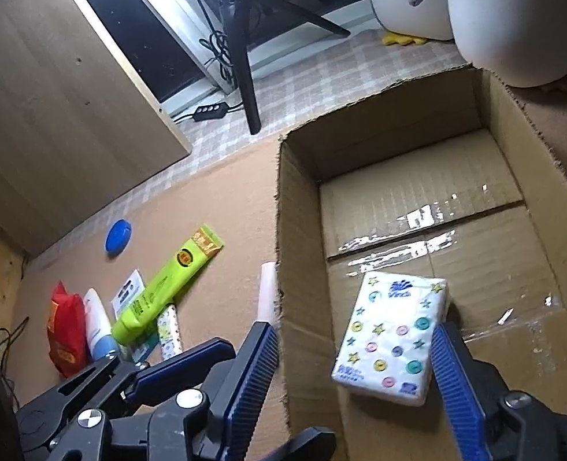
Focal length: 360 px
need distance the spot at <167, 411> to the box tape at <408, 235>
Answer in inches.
about 8.3 inches
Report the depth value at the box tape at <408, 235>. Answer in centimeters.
about 24.5 centimeters
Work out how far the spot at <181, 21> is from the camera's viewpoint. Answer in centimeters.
about 41.7 centimeters
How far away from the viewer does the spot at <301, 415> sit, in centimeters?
about 17.6 centimeters
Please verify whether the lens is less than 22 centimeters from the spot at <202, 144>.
no
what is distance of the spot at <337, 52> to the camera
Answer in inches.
about 16.9 inches
